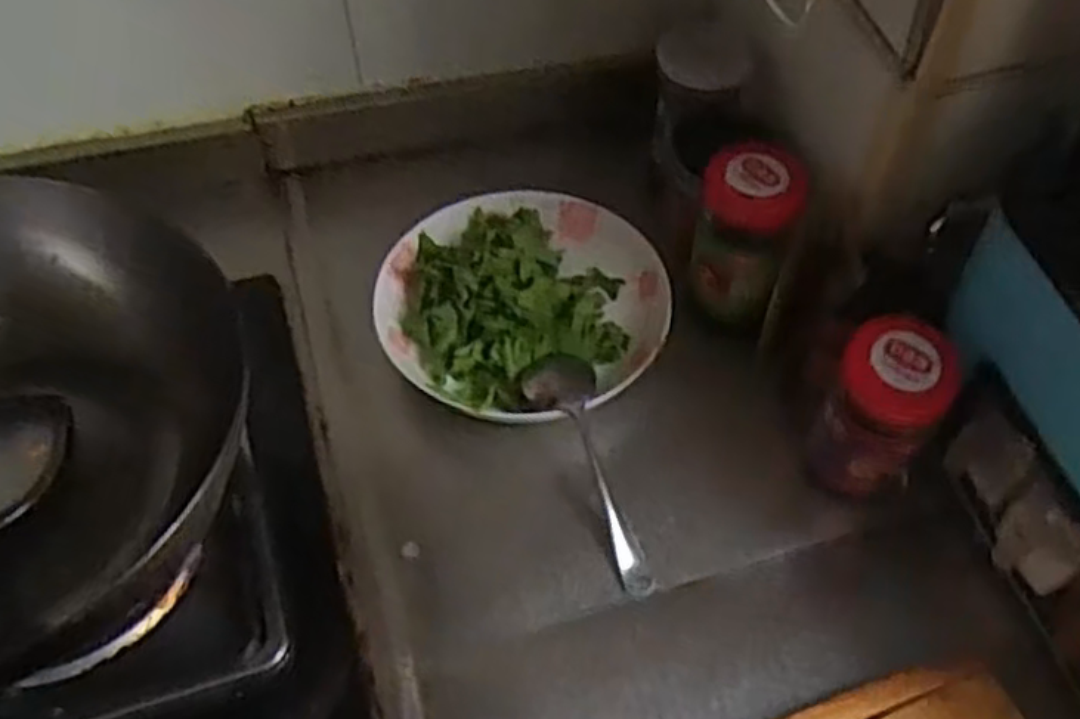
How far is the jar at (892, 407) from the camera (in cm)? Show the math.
Edges: (924, 322), (842, 497)
Actual span across the view ≈ 11.6 cm
Span in pixels = √((924 - 842)² + (497 - 322)²) = 193 px
Focal length ≈ 980 px
Depth = focal length · actual span / span in pixels = 980 · 11.6 / 193 = 58.9 cm
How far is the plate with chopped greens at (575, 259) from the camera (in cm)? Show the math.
Edges: (373, 306), (673, 306)
Actual span across the view ≈ 20.3 cm
Span in pixels = 673 - 373 = 300 px
Depth = focal length · actual span / span in pixels = 980 · 20.3 / 300 = 66.3 cm
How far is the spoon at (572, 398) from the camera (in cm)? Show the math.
Edges: (538, 362), (654, 589)
Actual span across the view ≈ 15.1 cm
Span in pixels = √((654 - 538)² + (589 - 362)²) = 255 px
Depth = focal length · actual span / span in pixels = 980 · 15.1 / 255 = 58.0 cm
